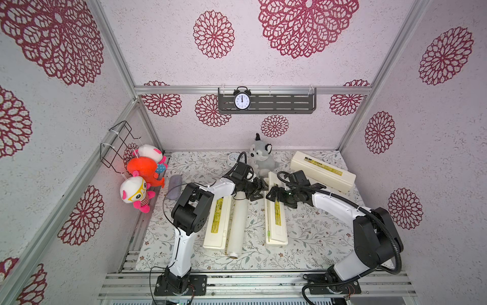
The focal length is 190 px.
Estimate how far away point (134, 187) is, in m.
0.82
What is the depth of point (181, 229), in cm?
57.7
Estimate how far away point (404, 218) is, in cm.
79.9
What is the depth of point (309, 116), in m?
1.10
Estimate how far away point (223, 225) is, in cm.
83.3
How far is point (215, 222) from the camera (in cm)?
83.9
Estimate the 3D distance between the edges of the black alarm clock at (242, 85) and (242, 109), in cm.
12.0
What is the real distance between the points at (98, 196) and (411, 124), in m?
1.28
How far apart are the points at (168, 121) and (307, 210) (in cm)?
92.3
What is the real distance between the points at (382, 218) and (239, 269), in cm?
57.5
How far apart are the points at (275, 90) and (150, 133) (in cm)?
75.7
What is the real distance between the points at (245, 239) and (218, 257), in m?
0.15
